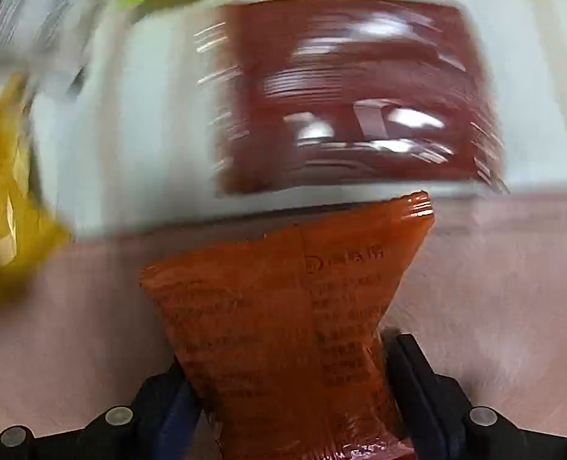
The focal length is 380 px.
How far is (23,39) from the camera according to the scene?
5.07 inches

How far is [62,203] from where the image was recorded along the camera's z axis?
4.85 inches

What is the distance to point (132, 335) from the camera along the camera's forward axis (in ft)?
0.400

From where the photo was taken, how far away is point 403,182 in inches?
4.35

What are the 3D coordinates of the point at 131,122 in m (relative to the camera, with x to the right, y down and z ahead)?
(-0.053, -0.038, 0.121)

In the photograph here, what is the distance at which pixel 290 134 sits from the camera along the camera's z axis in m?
0.110

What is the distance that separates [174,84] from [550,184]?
0.131 meters

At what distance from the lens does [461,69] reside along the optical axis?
0.106m

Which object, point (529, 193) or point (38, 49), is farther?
point (38, 49)

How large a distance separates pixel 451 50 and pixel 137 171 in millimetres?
111

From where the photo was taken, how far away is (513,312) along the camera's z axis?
0.352ft

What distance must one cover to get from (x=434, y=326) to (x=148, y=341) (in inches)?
3.73

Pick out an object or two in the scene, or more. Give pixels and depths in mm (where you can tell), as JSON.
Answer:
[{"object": "orange packet", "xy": [295, 354]}, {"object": "tablecloth", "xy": [549, 293], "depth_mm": 107}, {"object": "brown packet", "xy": [352, 96]}]

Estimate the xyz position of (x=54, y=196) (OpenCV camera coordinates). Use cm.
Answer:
(-8.6, -1.3, 12.5)

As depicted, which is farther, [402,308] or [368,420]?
[402,308]

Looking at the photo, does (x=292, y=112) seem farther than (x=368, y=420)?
Yes

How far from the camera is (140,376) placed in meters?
0.123

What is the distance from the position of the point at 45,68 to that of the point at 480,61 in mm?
172
